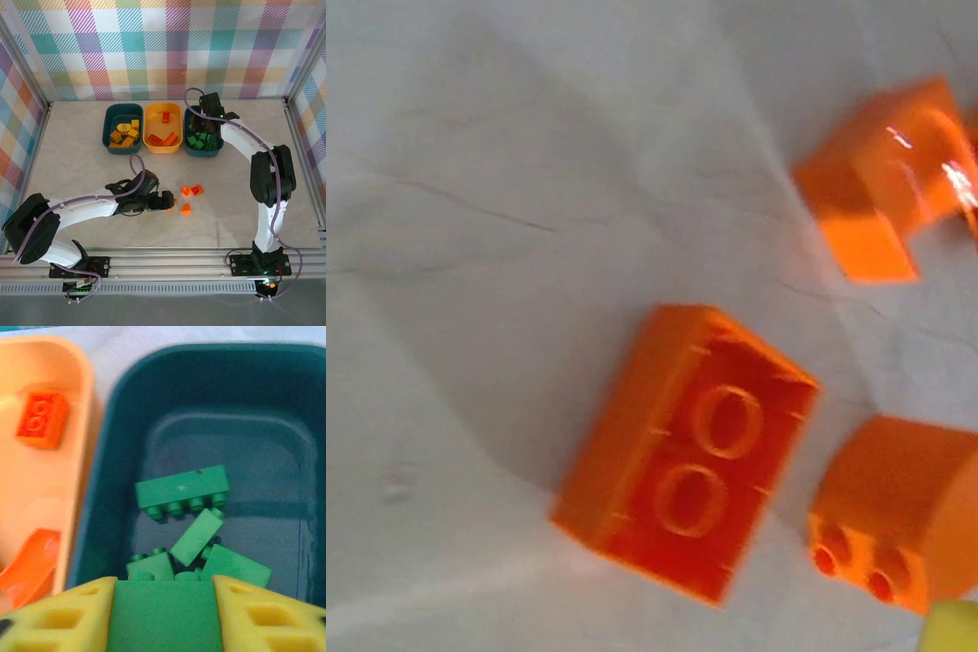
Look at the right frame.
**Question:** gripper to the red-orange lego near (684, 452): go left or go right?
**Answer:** right

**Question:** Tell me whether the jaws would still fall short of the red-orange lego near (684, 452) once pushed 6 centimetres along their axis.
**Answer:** No

